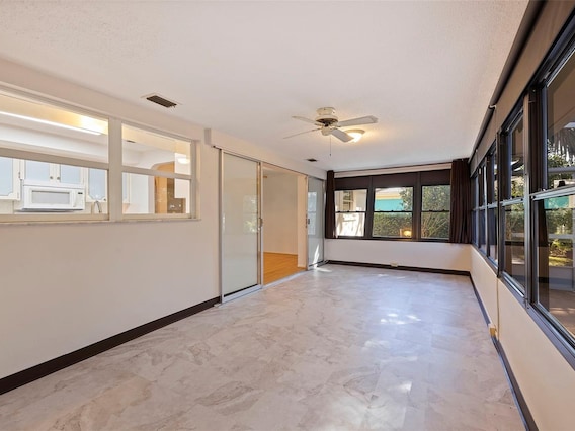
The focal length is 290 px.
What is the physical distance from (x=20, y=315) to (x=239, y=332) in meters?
1.84

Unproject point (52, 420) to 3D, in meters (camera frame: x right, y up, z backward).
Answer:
(-1.47, -1.27, -1.77)

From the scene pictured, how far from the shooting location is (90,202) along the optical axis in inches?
105

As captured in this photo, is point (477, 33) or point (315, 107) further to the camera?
point (315, 107)

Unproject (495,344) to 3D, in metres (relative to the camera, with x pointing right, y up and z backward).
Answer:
(1.96, -1.22, -2.75)

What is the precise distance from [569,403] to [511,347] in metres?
1.15

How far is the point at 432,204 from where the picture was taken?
20.8 feet

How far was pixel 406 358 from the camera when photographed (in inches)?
99.8

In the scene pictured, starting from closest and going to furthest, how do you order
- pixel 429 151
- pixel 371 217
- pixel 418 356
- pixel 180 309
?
pixel 418 356 < pixel 180 309 < pixel 429 151 < pixel 371 217

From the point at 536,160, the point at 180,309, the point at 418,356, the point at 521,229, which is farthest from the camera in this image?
the point at 180,309

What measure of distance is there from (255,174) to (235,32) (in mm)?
3033

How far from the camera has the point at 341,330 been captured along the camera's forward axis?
10.3 ft

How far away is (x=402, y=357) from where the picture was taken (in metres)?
2.55

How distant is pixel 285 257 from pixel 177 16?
7355mm

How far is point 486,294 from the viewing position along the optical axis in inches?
138

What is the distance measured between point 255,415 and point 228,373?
0.54 meters

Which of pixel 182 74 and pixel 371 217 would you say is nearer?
pixel 182 74

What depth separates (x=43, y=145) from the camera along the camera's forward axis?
237 centimetres

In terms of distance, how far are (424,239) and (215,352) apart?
5.28m

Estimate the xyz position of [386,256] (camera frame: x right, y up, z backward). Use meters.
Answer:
(2.26, -0.94, -6.66)

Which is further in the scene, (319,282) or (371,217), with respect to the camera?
(371,217)

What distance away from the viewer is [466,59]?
2.09 metres

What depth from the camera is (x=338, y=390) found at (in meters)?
2.08
